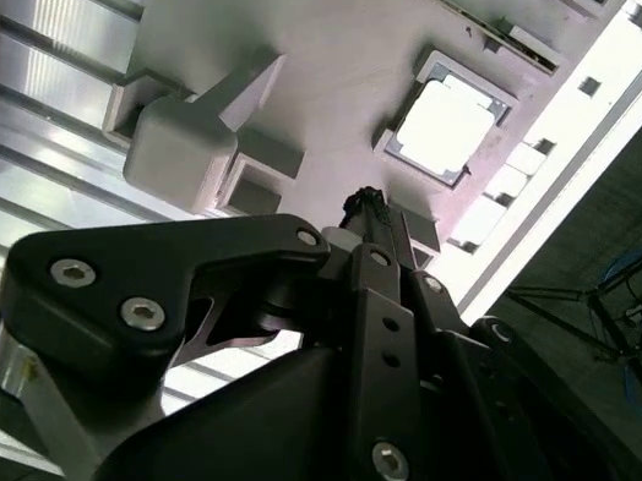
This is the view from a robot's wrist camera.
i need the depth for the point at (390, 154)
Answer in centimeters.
28.0 cm

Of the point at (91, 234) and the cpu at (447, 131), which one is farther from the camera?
The cpu at (447, 131)

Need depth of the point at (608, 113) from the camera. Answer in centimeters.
27.4 cm

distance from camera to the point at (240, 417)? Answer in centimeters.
6.9 cm

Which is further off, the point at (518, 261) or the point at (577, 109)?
The point at (518, 261)

